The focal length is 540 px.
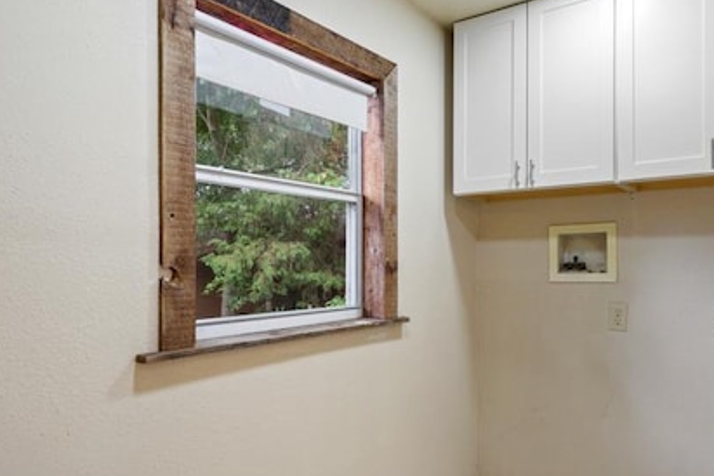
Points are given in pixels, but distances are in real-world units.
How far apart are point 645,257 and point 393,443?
129 cm

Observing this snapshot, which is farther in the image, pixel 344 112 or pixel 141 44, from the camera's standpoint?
pixel 344 112

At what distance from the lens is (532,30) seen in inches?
86.3

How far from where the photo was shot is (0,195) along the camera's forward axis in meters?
1.16

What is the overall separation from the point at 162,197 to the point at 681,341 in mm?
1975

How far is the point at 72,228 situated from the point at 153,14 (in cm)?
58

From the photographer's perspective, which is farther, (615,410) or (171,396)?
(615,410)

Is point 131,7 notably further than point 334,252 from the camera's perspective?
No

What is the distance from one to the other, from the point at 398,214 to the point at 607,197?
3.00ft

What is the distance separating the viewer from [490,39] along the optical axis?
2.32 m

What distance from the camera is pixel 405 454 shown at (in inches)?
85.6

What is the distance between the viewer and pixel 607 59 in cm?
200

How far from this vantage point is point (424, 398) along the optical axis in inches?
90.4

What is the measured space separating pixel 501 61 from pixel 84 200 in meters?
1.72

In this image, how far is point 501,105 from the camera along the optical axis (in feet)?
7.46

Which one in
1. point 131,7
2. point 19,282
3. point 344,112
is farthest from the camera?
point 344,112

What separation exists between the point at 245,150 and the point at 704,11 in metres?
1.62

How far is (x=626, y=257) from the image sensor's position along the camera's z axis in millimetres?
2194

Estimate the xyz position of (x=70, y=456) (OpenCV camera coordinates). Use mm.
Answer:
(-628, 484, 1233)

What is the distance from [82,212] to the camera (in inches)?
50.4

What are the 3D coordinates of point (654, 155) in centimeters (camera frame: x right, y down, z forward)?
(108, -30, 187)

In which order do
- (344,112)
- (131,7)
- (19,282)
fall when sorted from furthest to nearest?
(344,112) > (131,7) > (19,282)

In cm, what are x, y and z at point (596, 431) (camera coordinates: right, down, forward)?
(106, 85, 224)
